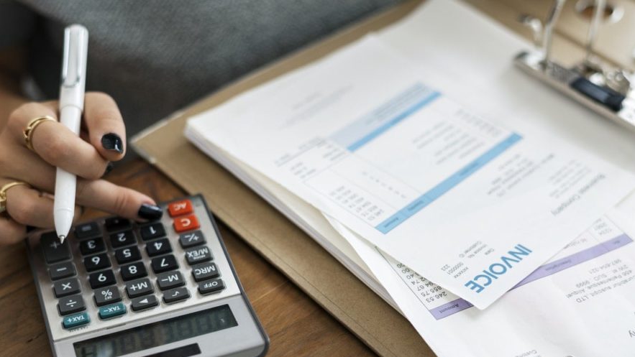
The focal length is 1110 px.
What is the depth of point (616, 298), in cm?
57.3
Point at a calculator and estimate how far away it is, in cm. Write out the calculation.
Pixel: (142, 302)
Edges: (40, 302), (250, 306)
Span in pixels = sqrt((250 - 40)^2 + (306 - 302)^2) = 210 px
Actual span ≈ 10.9 cm
Depth = focal length * actual span / span in pixels = 1110 * 10.9 / 210 = 57.6 cm
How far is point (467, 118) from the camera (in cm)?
67.9
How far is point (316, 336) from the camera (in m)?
0.58
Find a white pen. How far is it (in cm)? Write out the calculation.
Pixel: (70, 120)
Edges: (62, 242), (76, 24)
Span in pixels = sqrt((76 - 62)^2 + (242 - 24)^2) = 218 px
Actual span ≈ 12.4 cm
Depth = focal length * actual span / span in pixels = 1110 * 12.4 / 218 = 63.1 cm
